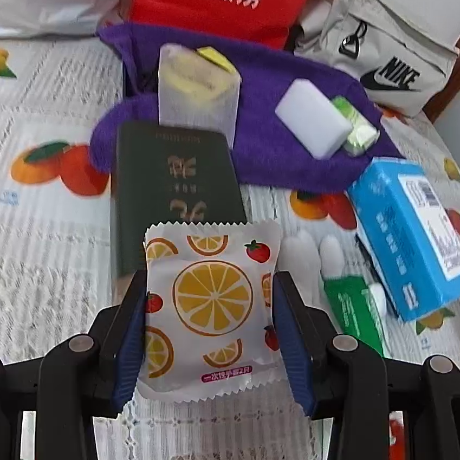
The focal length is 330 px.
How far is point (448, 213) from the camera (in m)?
0.400
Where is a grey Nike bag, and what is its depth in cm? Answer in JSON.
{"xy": [357, 32], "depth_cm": 43.0}
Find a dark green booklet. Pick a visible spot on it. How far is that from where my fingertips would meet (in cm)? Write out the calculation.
Where the fingertips would meet: at (211, 282), depth ≈ 13.1 cm
Dark green booklet: at (173, 174), depth ≈ 19.8 cm
Forward = object depth − fingertip depth = 19.8 − 13.1 = 6.7 cm
Right of the fingertips ≈ -2.2 cm
Down from the fingertips ≈ -4.7 cm
Distance = √(forward² + right² + down²) = √(6.7² + (-2.2)² + (-4.7)²) = 8.5 cm
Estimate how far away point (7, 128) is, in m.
0.250
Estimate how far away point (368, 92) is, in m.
0.493
